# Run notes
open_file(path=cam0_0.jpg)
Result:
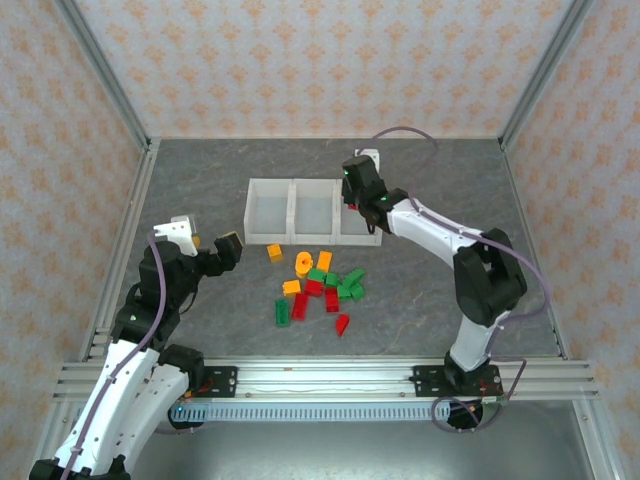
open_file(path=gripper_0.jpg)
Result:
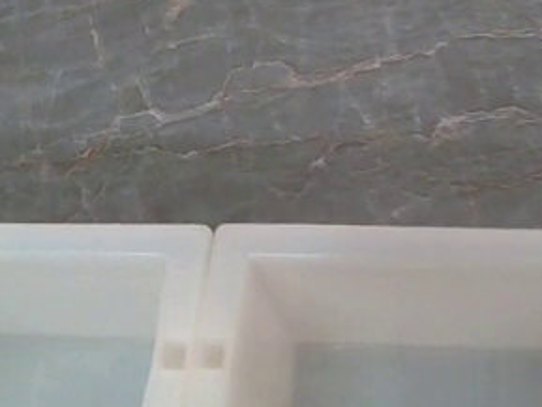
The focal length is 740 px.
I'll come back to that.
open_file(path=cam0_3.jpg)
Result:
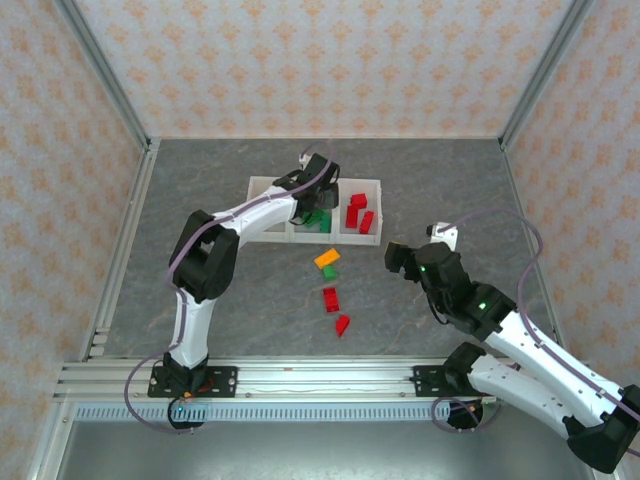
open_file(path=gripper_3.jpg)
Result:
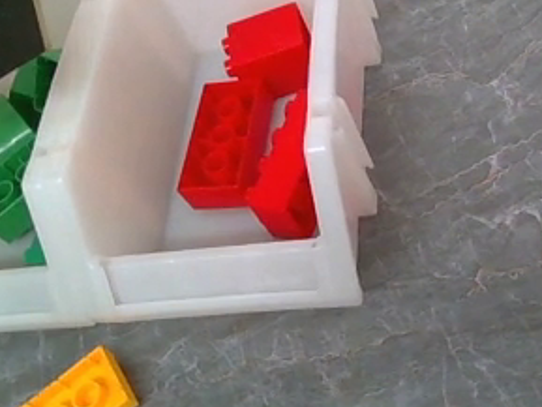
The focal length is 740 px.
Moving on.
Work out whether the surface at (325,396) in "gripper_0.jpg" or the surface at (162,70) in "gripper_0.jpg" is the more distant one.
The more distant is the surface at (162,70) in "gripper_0.jpg".
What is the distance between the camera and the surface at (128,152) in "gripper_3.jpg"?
Its depth is about 34.9 centimeters.
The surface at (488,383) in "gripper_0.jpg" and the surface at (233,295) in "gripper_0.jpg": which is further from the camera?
My answer is the surface at (488,383) in "gripper_0.jpg".
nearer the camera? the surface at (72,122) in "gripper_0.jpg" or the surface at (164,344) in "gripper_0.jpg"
It looks like the surface at (164,344) in "gripper_0.jpg" is nearer.
